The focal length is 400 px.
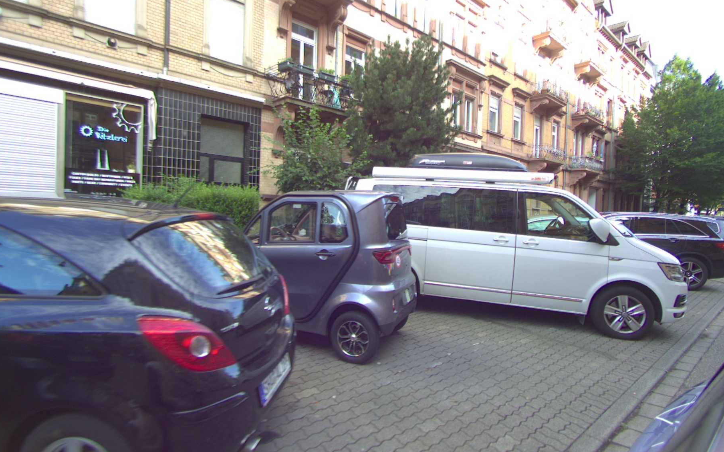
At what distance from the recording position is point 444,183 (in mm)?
5823

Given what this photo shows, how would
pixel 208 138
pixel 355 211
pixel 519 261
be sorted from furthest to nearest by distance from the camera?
pixel 208 138 → pixel 519 261 → pixel 355 211

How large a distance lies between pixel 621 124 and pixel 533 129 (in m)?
16.3

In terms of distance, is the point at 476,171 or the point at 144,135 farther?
the point at 144,135

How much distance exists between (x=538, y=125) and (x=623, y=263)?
22985 mm

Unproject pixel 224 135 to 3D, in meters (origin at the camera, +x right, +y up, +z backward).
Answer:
(-4.06, 2.57, -11.54)

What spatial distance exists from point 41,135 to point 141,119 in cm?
211

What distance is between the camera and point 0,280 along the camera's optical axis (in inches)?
76.6

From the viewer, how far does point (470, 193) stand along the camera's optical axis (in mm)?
5676

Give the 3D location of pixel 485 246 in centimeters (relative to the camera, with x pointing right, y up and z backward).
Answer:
(170, -27, -559)

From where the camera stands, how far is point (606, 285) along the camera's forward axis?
17.6 ft

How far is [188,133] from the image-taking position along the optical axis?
10.5 meters

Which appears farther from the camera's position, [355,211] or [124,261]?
[355,211]

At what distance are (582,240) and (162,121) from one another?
31.9ft

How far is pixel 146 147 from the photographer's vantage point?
9984 mm

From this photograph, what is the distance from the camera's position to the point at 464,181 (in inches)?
228

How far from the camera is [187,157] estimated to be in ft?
34.6

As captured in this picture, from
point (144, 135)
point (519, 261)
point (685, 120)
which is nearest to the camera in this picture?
point (519, 261)

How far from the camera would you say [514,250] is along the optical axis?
18.0 feet

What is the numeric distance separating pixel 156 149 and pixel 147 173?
626mm

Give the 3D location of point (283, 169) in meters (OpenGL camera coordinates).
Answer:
(-2.07, 1.45, -10.48)

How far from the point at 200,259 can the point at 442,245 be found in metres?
3.94

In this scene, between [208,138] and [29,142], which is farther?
[208,138]
